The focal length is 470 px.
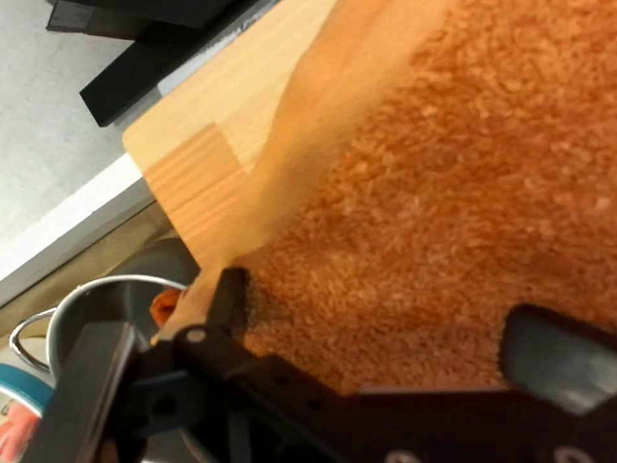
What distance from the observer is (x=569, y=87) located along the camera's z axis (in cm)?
10.7

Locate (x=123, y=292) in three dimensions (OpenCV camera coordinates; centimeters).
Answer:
(-10.3, 3.4, 26.0)

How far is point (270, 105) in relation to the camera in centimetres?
14.3

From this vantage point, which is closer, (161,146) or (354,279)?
(354,279)

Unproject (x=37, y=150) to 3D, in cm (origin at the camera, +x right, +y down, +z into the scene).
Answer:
(-54.2, -16.3, 93.5)

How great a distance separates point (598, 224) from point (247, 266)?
91 mm

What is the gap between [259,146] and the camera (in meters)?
0.148

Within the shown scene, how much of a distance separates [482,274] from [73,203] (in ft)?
0.573

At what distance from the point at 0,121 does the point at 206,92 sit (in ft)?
3.283

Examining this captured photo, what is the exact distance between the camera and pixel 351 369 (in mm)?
136

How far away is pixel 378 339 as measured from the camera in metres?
0.134

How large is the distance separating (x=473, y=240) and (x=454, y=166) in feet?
0.065

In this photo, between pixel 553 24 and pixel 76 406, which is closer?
pixel 76 406

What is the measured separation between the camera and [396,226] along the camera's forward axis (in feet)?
0.407

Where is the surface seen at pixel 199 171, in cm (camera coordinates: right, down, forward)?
(-3.6, -2.0, 15.7)

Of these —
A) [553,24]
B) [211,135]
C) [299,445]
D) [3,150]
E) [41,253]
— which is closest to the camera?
[299,445]

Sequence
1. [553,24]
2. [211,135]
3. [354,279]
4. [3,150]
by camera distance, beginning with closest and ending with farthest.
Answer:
1. [553,24]
2. [354,279]
3. [211,135]
4. [3,150]

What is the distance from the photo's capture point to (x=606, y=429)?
7.5 cm

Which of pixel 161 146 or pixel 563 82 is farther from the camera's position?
pixel 161 146

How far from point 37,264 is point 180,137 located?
15.3 cm

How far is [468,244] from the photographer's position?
0.123m

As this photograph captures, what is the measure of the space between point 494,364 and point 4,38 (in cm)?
105.4

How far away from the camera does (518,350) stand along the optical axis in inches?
4.84
